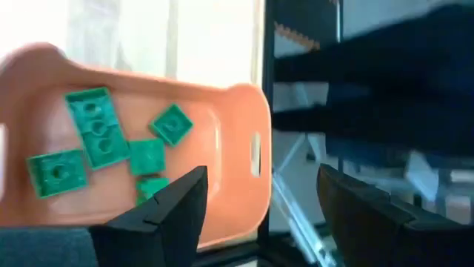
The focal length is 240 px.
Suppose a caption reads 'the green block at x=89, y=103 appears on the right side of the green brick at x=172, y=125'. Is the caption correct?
no
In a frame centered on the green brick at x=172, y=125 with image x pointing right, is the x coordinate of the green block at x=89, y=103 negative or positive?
negative
